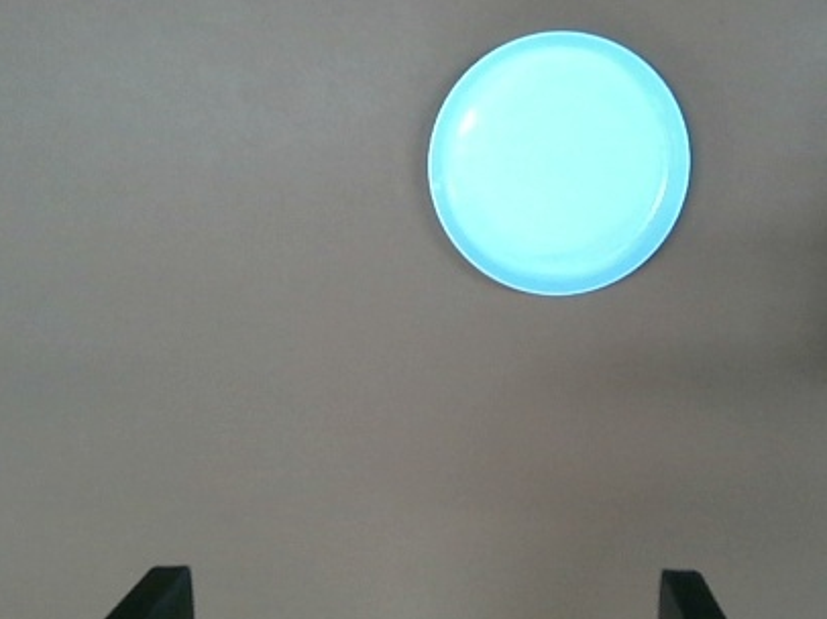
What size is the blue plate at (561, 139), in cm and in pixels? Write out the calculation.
Physical span ≈ 18.5 cm
Edges: (559, 33), (559, 294)
Span in the image = 294 − 33 = 261 px
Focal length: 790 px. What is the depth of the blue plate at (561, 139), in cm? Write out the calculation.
Depth = focal length × physical span ÷ span in the image = 790 × 18.5 ÷ 261 = 56.0 cm
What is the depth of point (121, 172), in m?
0.603
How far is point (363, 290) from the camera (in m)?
0.610
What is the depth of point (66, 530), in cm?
66.8
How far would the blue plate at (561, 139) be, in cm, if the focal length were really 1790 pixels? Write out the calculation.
Depth = focal length × physical span ÷ span in the image = 1790 × 18.5 ÷ 261 = 126.9 cm
